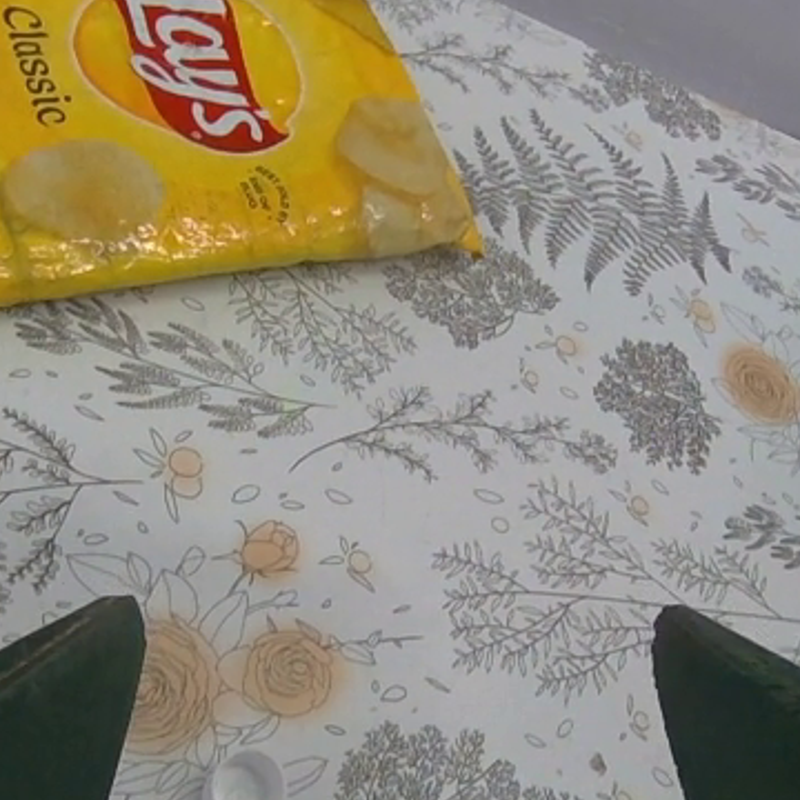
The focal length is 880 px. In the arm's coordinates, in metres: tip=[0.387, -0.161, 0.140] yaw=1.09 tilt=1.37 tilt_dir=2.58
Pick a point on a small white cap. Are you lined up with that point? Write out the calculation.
Small white cap: at (245, 790)
Spot straight below the gripper: (247, 753)
Offset right in the image: about 0.001 m
Offset up in the image: about -0.008 m
Image right, in the arm's axes = (cos(yaw), sin(yaw)) = (cos(1.09), sin(1.09)) = (0.462, 0.887)
Image up, in the arm's axes = (-sin(yaw), cos(yaw)) = (-0.887, 0.462)
Move = offset right * image right + offset up * image up = 0.001 * (0.462, 0.887) + (-0.008) * (-0.887, 0.462) = (0.008, -0.003) m
New position = tip + move = (0.387, -0.161) + (0.008, -0.003) = (0.395, -0.164) m
Distance to move = sqrt(0.008^2 + (-0.003)^2) = 0.009 m
Lined up (within 0.02 m)? 0.009 < 0.02, so yes
